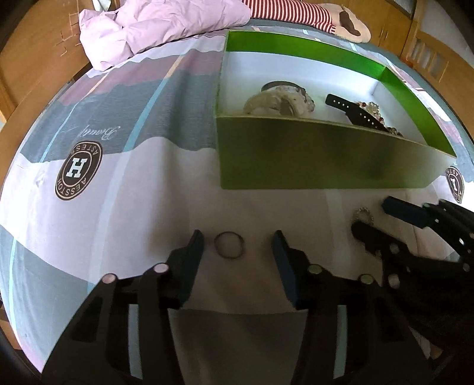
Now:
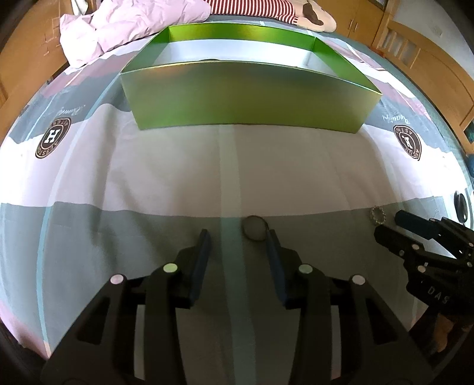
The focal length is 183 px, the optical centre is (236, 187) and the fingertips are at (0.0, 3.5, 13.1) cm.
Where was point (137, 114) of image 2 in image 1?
[225, 170]
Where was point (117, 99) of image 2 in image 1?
[173, 131]
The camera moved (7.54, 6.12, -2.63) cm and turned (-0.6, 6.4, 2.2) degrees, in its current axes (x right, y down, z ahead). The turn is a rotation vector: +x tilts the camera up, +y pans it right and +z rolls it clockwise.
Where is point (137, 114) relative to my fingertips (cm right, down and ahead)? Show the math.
Match in image 1: (225, 170)
Lens distortion: too large to triangulate
Depth ≈ 15.0 cm
Right of the camera ≈ -9.8 cm
Down from the camera ≈ -7.3 cm
From the fingertips = (right, down, depth) - fingertips = (-9.8, -7.3, 15.0) - (0.0, 3.5, 13.1) = (-9.8, -10.8, 1.9) cm
Between the fingers? no
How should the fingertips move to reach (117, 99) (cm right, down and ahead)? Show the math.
Match in image 1: (173, 131)
Lens distortion: too large to triangulate
Depth ≈ 18.5 cm
Right of the camera ≈ -16.0 cm
Down from the camera ≈ -11.8 cm
From the fingertips = (right, down, depth) - fingertips = (-16.0, -11.8, 18.5) - (0.0, 3.5, 13.1) = (-16.0, -15.3, 5.4) cm
Between the fingers? no
